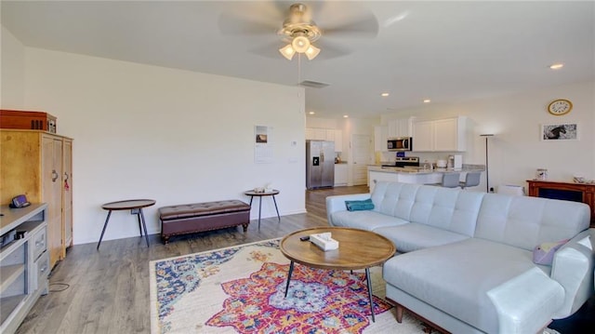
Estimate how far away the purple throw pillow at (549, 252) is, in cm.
187.1
